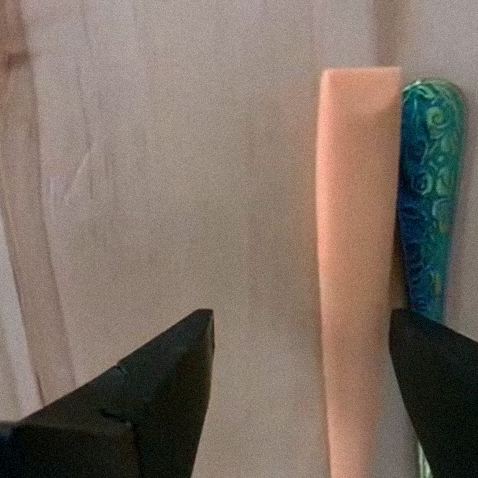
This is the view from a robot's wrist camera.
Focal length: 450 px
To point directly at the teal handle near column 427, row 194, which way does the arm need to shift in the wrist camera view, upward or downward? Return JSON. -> {"answer": "up"}
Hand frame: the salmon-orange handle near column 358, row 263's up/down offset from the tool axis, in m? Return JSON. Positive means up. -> {"up_m": 0.015}
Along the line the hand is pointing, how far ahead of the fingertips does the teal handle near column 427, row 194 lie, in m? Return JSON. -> {"answer_m": 0.013}
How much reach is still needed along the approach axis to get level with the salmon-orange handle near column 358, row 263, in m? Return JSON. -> {"answer_m": 0.007}
